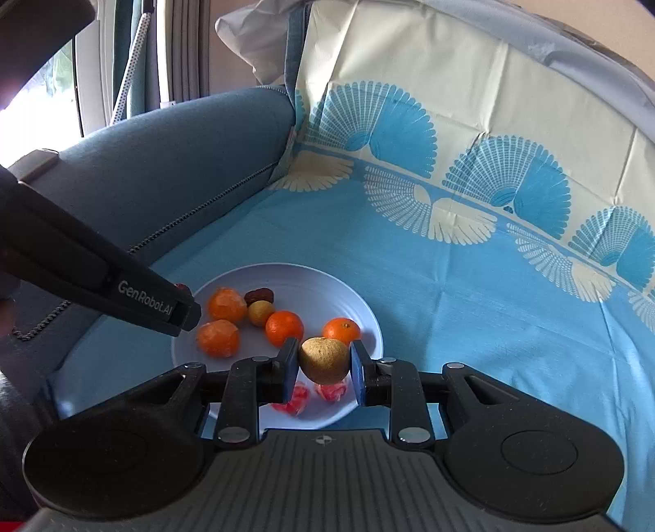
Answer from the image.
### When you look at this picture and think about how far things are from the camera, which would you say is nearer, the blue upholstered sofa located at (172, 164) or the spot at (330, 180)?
The blue upholstered sofa located at (172, 164).

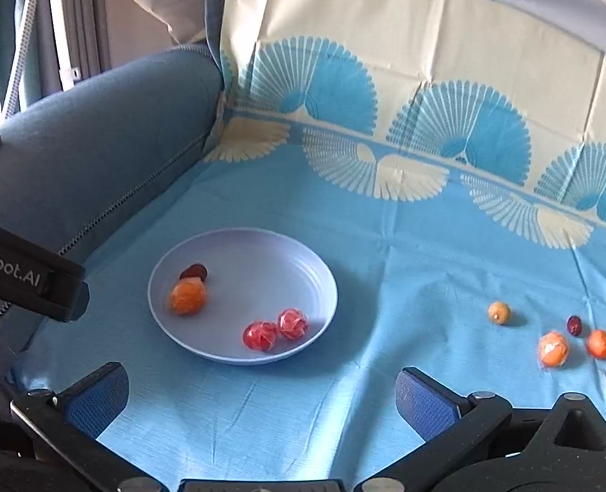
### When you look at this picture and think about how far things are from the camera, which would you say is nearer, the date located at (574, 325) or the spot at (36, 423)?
The spot at (36, 423).

